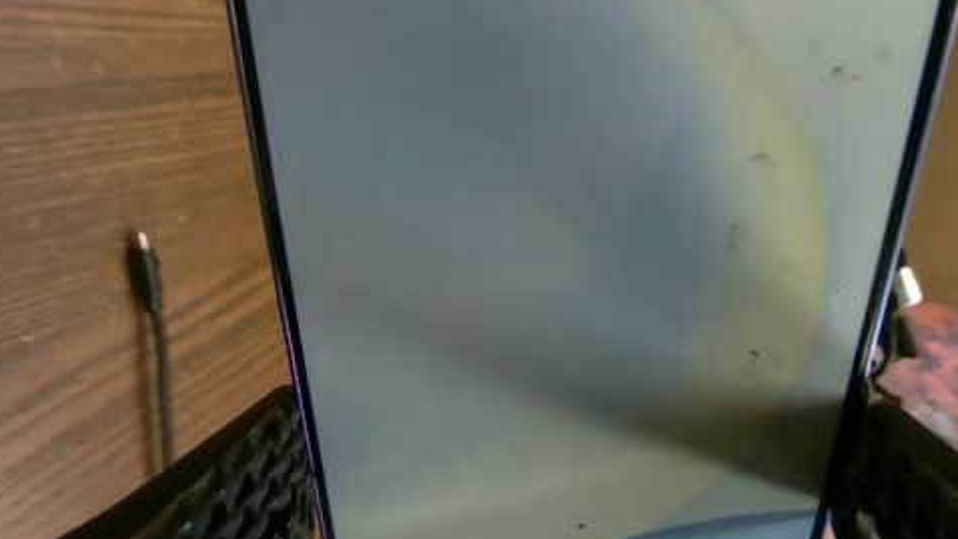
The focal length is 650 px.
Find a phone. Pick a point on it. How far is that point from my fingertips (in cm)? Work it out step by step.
Where the fingertips would meet: pixel (542, 423), depth: about 9.5 cm
Phone: pixel (594, 35), depth: about 6.9 cm
Ahead = object depth - fingertip depth = 6.9 - 9.5 = -2.6 cm
Right of the fingertips: about 0.6 cm
Down from the fingertips: about -5.0 cm
Total distance = sqrt(ahead^2 + right^2 + down^2) = sqrt((-2.6)^2 + 0.6^2 + (-5.0)^2) = 5.7 cm
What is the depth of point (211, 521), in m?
0.062
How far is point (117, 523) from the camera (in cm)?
5.8
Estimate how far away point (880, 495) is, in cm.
7.1
